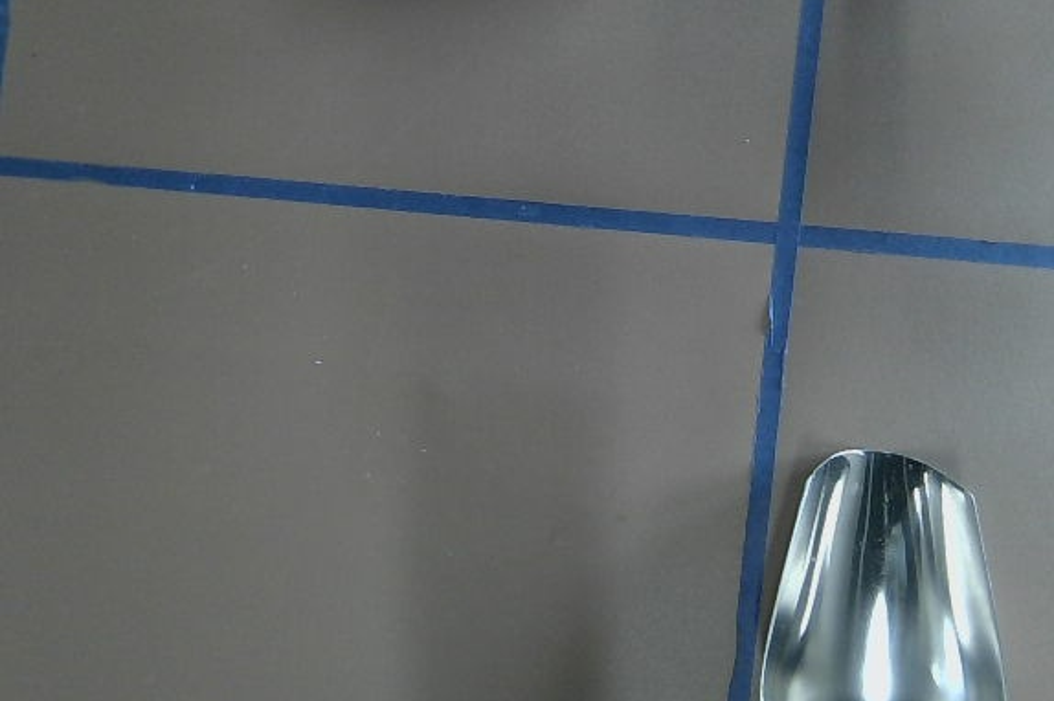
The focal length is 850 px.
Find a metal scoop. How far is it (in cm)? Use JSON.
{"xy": [884, 667], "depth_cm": 36.4}
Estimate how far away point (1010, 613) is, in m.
0.381
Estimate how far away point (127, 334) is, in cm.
41.9
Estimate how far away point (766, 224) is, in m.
0.393
